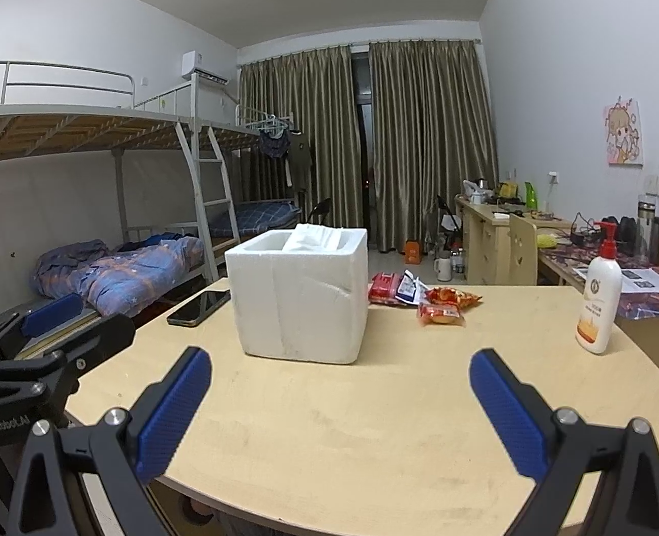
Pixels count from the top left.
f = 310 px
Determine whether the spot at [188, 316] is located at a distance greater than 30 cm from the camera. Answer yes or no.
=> yes
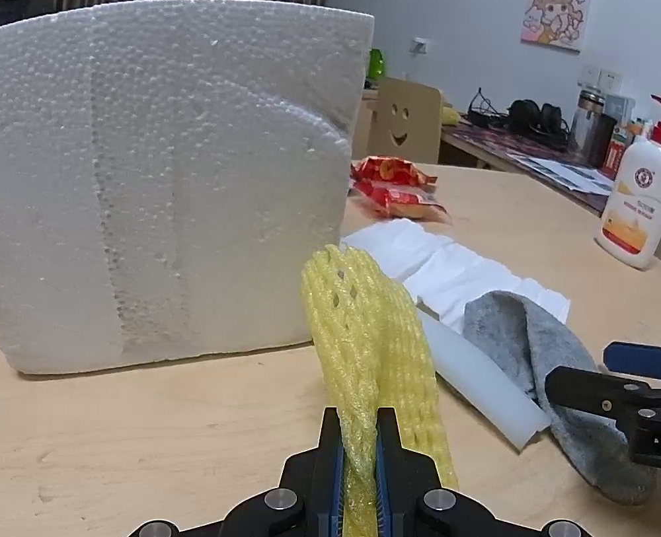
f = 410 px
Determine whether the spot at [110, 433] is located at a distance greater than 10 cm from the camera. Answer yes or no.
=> yes
